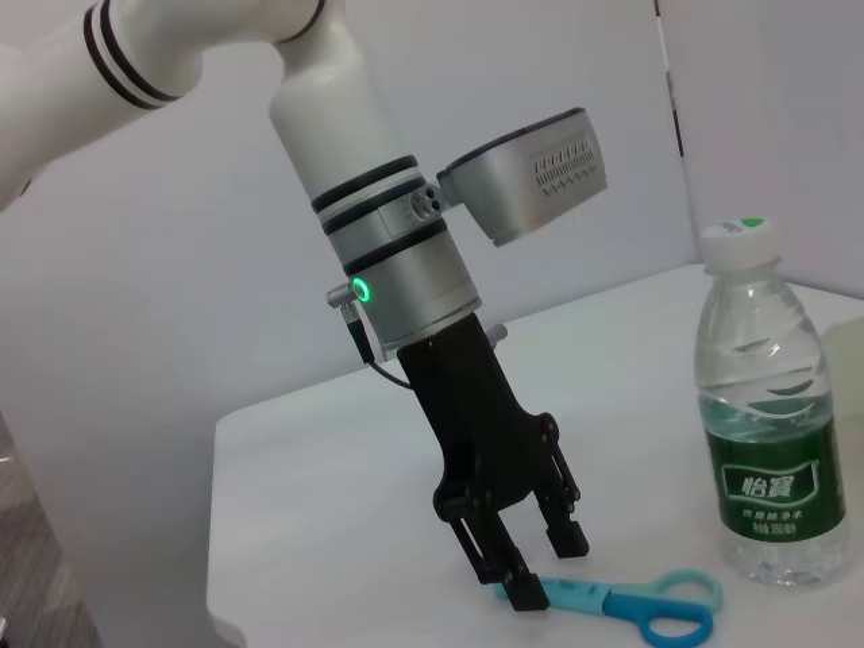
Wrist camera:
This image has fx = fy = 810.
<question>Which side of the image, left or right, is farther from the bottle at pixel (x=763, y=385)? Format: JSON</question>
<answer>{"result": "left"}</answer>
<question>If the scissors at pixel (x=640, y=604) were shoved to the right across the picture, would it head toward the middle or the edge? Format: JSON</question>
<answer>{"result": "the edge"}</answer>
